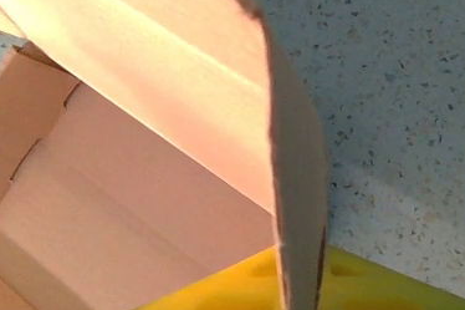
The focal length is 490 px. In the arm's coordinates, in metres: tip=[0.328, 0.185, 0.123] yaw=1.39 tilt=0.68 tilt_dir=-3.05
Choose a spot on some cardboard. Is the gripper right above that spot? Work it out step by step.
Cardboard: at (113, 177)
Going straight down, the gripper lands at: (363, 223)
Gap right in the image ≈ -0.115 m
Gap up in the image ≈ 0.020 m
Image right, in the arm's axes = (cos(yaw), sin(yaw)) = (cos(1.39), sin(1.39)) = (0.180, 0.984)
Image up, in the arm's axes = (-sin(yaw), cos(yaw)) = (-0.984, 0.180)
Move = gap right * image right + gap up * image up = -0.115 * (0.180, 0.984) + 0.020 * (-0.984, 0.180) = (-0.040, -0.110) m
New position = tip + move = (0.328, 0.185) + (-0.040, -0.110) = (0.288, 0.075) m
Distance to move = sqrt((-0.040)^2 + (-0.110)^2) = 0.117 m
Lined up (within 0.02 m)? 0.117 >= 0.02, so no
